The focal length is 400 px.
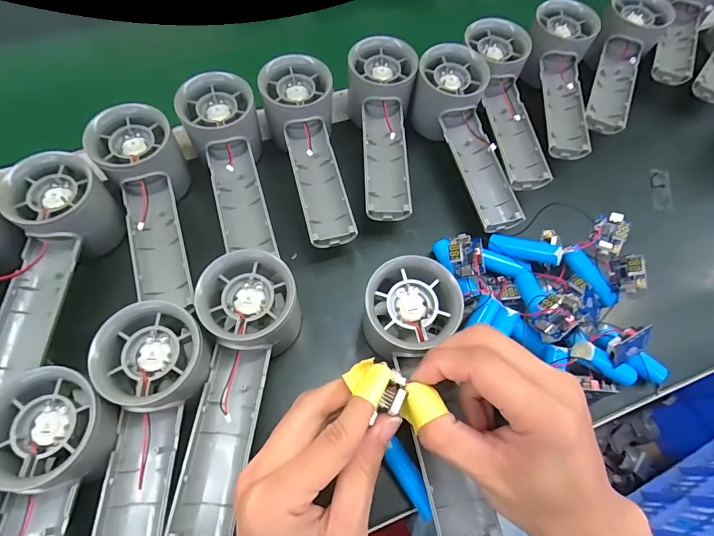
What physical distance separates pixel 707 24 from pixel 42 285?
0.652 m

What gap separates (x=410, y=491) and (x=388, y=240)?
0.581ft

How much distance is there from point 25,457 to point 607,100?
48.6 cm

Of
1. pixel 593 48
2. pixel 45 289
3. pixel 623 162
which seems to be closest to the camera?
pixel 45 289

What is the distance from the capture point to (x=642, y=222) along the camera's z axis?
1.096ft

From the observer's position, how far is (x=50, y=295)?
262 millimetres

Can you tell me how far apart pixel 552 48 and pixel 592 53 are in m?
0.065

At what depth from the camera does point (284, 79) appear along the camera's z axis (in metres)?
0.324

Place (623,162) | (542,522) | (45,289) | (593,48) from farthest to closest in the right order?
1. (593,48)
2. (623,162)
3. (45,289)
4. (542,522)

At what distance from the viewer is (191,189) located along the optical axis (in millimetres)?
336

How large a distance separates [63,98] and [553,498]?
1.783 meters

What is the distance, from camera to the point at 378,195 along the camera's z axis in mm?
309

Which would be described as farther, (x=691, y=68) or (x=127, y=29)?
(x=127, y=29)

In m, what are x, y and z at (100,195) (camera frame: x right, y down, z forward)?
(-0.178, -0.050, 0.278)

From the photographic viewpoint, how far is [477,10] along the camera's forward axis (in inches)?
43.55

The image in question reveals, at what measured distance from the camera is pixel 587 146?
32.5 cm

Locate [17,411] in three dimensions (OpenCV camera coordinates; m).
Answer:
(-0.178, 0.075, 0.210)

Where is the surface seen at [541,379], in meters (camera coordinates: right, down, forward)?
(0.088, 0.053, 0.191)

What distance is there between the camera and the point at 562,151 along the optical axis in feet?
1.086

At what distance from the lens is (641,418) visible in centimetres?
84.3

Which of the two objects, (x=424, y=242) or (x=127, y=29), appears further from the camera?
(x=127, y=29)

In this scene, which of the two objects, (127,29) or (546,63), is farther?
(127,29)

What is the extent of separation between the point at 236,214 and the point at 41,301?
0.447 ft
